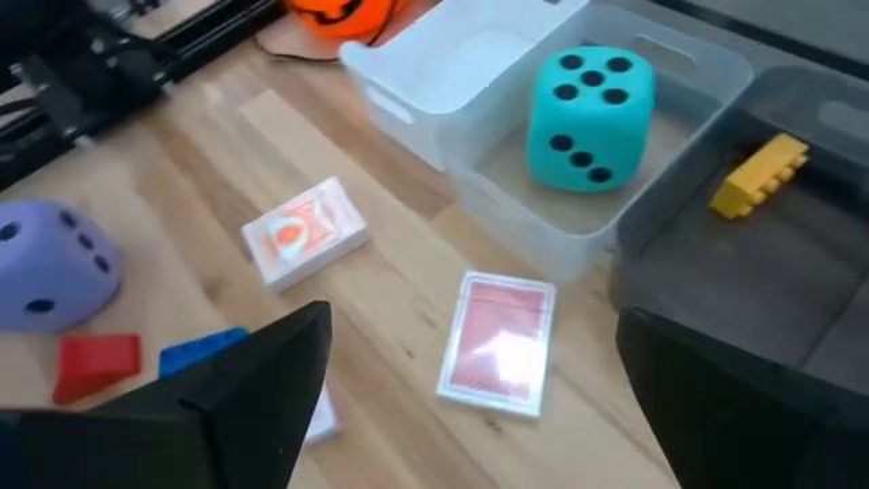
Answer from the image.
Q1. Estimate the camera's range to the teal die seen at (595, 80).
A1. Approx. 31.2 centimetres

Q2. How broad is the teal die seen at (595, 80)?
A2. Approx. 7.9 centimetres

